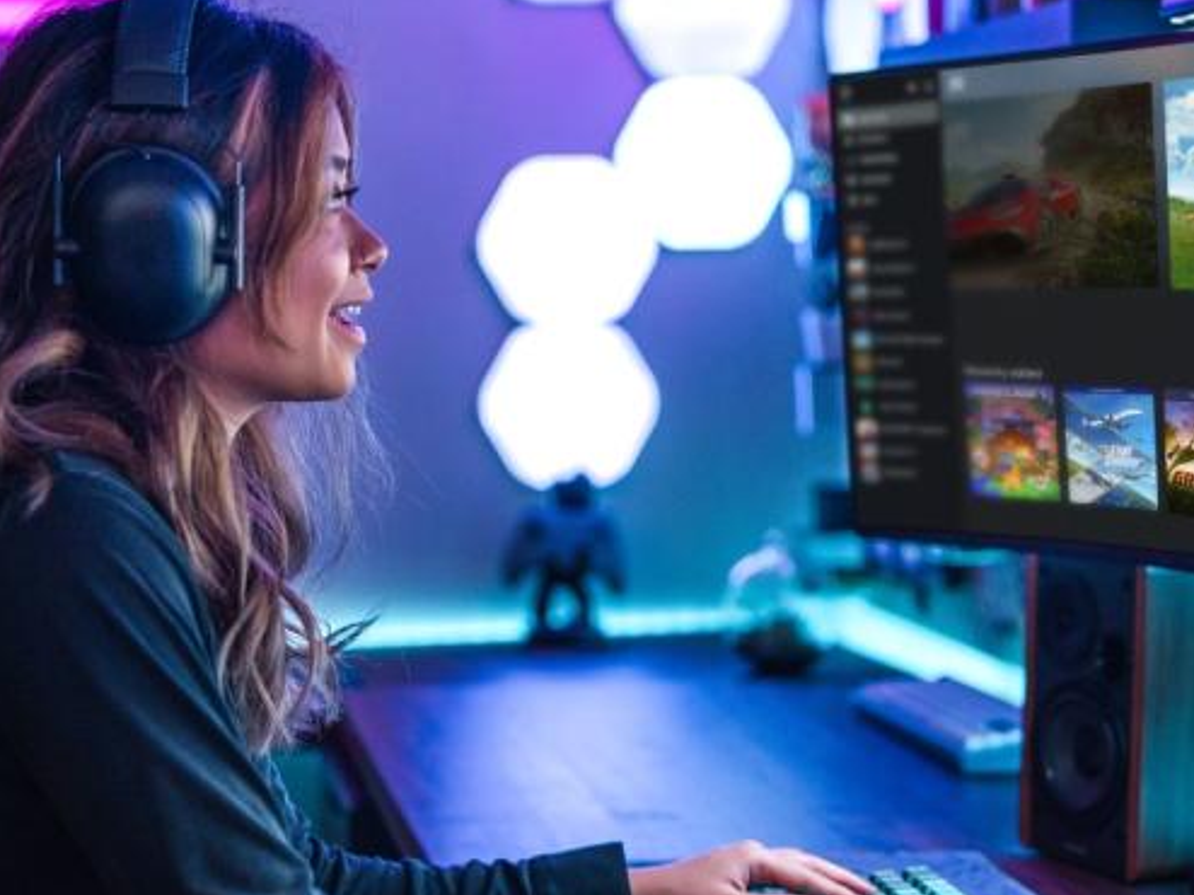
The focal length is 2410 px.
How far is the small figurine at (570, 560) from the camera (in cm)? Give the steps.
Endpoints: (565, 477), (564, 647)
Actual size ~ 20.0 cm
Size in the image = sqrt((565 - 564)**2 + (647 - 477)**2) = 170 px
Distance = focal length * actual size / size in the image = 2410 * 20.0 / 170 = 283.5 cm
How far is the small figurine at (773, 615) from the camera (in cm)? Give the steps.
Endpoints: (763, 538), (797, 678)
Actual size ~ 15.8 cm
Size in the image = sqrt((797 - 763)**2 + (678 - 538)**2) = 144 px
Distance = focal length * actual size / size in the image = 2410 * 15.8 / 144 = 264.4 cm
